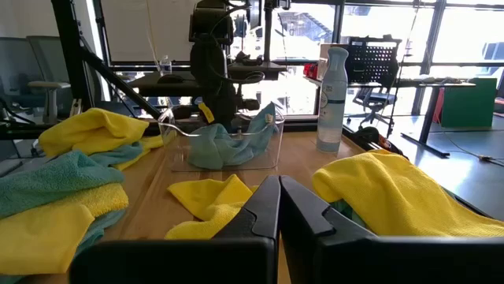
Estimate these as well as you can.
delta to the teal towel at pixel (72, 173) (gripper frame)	24.8 centimeters left, then 9.6 centimeters down, then 19.6 centimeters forward.
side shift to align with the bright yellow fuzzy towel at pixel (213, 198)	8.2 centimeters left.
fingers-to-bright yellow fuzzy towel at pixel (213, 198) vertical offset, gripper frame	17.6 centimeters down.
